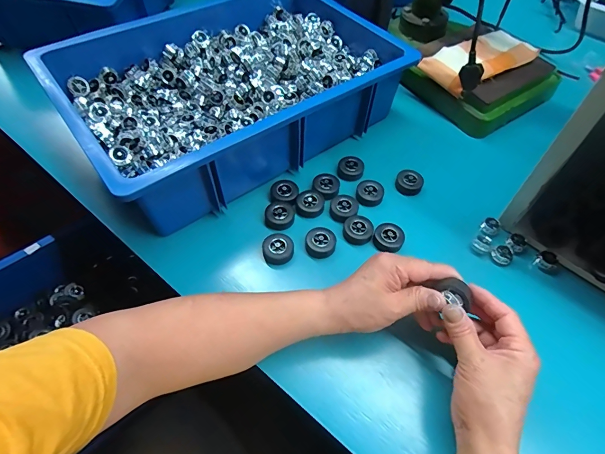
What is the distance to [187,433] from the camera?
0.521 meters

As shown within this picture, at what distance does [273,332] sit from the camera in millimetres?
338

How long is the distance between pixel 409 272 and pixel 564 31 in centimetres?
85.6

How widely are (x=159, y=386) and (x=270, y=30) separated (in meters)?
0.589

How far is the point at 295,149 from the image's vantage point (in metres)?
0.479

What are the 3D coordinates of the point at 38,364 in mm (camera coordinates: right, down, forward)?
(-182, 95, 256)

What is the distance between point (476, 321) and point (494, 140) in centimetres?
35.9

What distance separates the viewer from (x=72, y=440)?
25.4cm

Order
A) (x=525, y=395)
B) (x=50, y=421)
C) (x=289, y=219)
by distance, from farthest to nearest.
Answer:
(x=289, y=219) > (x=525, y=395) > (x=50, y=421)

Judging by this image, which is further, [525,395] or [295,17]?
[295,17]

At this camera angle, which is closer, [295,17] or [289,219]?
[289,219]

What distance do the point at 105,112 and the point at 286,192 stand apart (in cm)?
28.9

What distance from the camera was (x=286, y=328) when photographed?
34.0 cm

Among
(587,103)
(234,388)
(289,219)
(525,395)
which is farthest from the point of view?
(234,388)

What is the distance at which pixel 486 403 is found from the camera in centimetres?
27.4

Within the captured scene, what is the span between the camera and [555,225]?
0.420 m

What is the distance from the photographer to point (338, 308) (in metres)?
0.337

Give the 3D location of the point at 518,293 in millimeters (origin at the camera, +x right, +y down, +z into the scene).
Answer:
(277, 85, 439)

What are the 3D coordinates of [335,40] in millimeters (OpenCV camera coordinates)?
(58, -320, 608)

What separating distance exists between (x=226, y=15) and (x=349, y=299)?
561 mm

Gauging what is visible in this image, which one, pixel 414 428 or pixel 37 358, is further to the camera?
pixel 414 428

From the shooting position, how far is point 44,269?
667 mm
